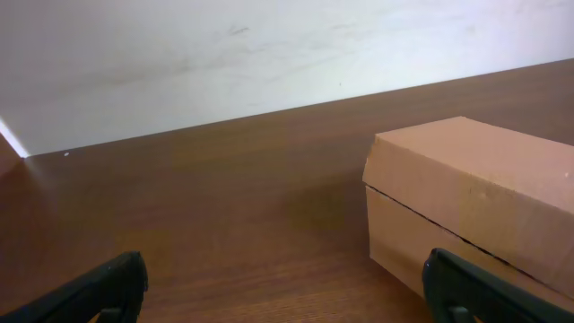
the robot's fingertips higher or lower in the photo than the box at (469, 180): lower
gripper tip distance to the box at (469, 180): 0.127 meters
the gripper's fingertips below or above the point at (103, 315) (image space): above
